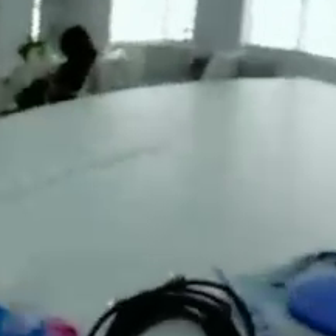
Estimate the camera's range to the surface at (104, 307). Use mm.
238 mm.

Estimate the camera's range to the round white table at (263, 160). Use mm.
521 mm.

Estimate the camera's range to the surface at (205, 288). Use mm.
251 mm.

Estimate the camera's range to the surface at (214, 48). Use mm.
3033 mm.

